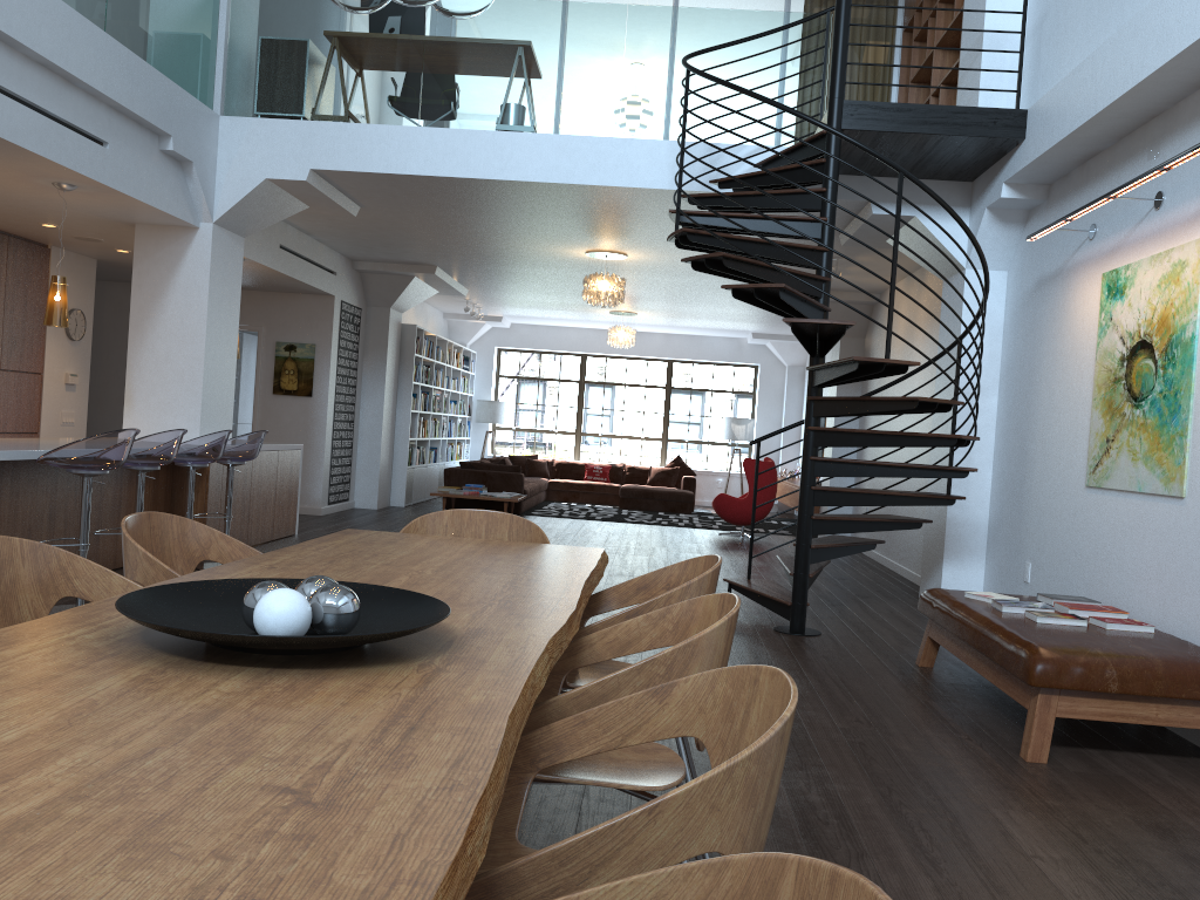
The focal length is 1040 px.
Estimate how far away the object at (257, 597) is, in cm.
192.5
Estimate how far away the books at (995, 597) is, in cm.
535.7
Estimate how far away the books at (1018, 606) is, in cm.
503.5
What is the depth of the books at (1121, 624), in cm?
472.6
